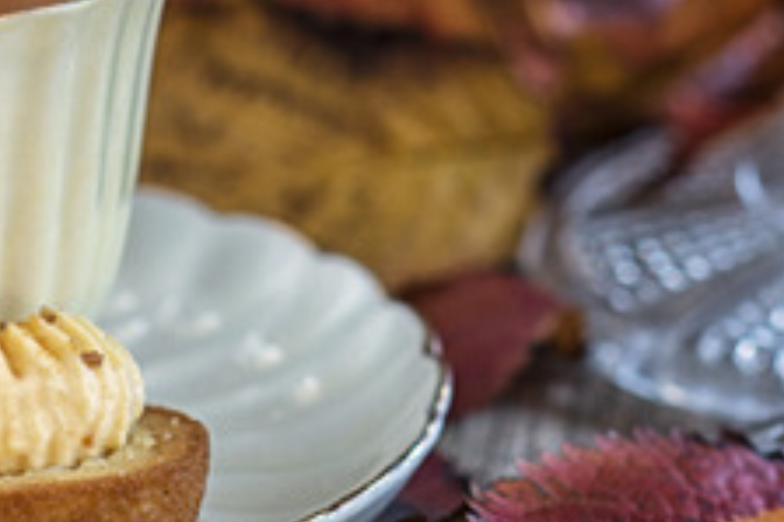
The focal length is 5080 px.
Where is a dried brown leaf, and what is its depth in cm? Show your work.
Pixel: (348, 138)
Opposite edges: (155, 82), (537, 194)
Span in the image = sqrt((537 - 155)^2 + (194 - 82)^2) = 398 px
Real span ≈ 5.6 cm
Depth = focal length * real span / span in the image = 5080 * 5.6 / 398 = 71.5 cm
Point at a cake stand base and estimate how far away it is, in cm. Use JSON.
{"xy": [761, 246], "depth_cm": 71.4}
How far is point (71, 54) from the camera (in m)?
0.590
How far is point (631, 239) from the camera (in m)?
0.722
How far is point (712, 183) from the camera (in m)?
0.742
